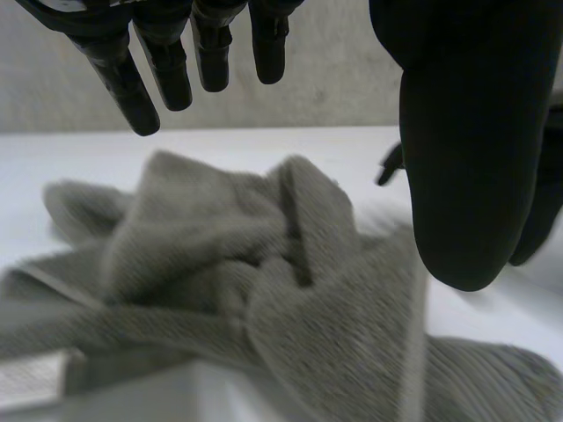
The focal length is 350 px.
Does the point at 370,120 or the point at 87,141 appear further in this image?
the point at 370,120

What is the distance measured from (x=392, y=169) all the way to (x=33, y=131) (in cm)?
67.9

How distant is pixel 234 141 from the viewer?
722 mm

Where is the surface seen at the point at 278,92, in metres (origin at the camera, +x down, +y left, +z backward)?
(-0.273, 0.009, -0.777)

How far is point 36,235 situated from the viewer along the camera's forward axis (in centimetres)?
41.9

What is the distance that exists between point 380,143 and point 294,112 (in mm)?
214

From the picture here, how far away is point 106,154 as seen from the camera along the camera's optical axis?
622 mm

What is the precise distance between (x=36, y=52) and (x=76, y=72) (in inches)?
2.62

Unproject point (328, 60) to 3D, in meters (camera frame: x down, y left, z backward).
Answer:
(-0.347, -0.104, -0.776)

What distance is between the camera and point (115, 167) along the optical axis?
0.587 metres

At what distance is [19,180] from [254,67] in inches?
18.93

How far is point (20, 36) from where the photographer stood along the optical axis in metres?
0.599

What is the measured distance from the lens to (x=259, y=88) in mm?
760

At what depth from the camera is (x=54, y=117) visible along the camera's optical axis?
26.36 inches

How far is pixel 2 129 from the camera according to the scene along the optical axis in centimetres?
65.2

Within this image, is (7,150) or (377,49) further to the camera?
(377,49)

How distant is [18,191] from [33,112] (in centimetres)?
25.2

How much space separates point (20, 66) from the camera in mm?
619

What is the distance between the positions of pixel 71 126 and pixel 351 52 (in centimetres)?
61.7

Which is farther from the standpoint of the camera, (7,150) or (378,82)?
(378,82)

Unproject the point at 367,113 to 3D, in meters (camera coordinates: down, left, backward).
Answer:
(-0.253, -0.214, -0.868)
